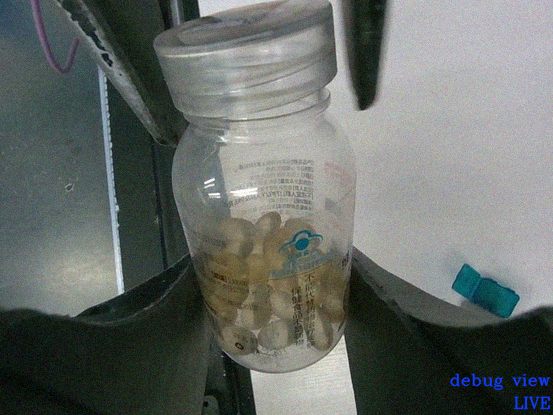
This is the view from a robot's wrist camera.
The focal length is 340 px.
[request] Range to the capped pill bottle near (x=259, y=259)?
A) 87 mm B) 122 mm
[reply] A) 87 mm
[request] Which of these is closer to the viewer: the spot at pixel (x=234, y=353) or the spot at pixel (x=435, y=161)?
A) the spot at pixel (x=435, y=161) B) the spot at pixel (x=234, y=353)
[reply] B) the spot at pixel (x=234, y=353)
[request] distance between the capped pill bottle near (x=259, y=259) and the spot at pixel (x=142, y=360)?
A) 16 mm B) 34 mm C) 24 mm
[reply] B) 34 mm
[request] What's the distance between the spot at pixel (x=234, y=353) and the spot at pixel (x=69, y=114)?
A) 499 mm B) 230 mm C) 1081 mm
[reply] A) 499 mm
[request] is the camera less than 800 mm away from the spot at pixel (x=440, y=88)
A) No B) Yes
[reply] B) Yes
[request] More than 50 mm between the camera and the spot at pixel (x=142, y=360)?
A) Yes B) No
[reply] A) Yes
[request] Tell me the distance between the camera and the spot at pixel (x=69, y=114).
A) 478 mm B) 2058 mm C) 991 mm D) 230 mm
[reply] A) 478 mm
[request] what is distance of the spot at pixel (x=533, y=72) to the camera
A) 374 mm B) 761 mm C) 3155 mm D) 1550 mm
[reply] A) 374 mm
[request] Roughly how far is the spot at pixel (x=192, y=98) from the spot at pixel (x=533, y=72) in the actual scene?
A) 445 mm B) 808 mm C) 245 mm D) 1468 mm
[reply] A) 445 mm
